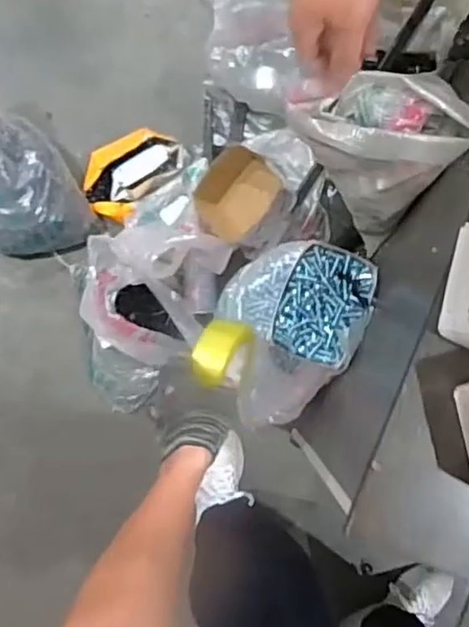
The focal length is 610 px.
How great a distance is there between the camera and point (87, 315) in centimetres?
108.4

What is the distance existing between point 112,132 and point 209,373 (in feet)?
2.701

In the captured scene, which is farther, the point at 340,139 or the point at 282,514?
the point at 282,514

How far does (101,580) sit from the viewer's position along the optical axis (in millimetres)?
462

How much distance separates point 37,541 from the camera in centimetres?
133.6

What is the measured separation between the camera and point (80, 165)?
1.264 meters

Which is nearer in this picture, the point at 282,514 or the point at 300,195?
the point at 300,195

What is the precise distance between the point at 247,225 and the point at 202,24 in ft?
1.424

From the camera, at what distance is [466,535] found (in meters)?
1.170

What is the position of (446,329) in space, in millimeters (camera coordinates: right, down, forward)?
(227, 17, 636)

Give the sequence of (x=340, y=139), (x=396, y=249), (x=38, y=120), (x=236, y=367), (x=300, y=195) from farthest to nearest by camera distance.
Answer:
1. (x=38, y=120)
2. (x=300, y=195)
3. (x=396, y=249)
4. (x=340, y=139)
5. (x=236, y=367)

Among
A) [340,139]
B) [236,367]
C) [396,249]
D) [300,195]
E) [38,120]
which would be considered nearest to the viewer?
[236,367]

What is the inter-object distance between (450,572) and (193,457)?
0.889 metres

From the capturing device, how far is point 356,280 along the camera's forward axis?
93.6cm

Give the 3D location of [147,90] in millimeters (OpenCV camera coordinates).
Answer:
(-178, -467, 1320)

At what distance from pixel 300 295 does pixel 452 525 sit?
617 millimetres

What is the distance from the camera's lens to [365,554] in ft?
4.153

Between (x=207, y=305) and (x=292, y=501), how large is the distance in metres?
0.474

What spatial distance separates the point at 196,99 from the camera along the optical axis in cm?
127.6

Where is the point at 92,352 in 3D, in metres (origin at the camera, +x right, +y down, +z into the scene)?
(-0.272, 0.076, 1.216)

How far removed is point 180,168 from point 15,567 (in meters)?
0.900

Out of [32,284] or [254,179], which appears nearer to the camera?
[254,179]

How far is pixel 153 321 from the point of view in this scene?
4.198 ft
